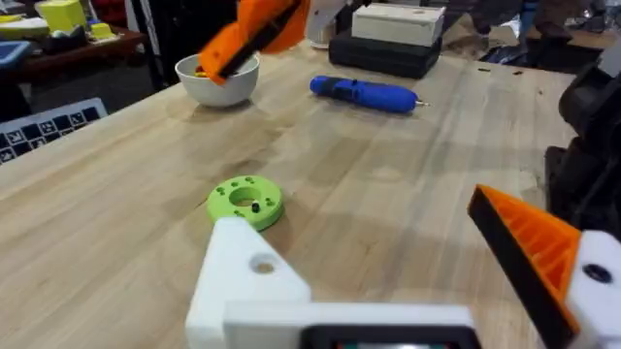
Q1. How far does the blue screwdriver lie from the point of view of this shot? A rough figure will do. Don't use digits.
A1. sixty-four centimetres

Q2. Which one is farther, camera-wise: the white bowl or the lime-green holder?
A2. the white bowl

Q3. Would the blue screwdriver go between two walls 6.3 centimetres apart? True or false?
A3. true

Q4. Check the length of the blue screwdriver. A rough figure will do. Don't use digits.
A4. twenty-one centimetres

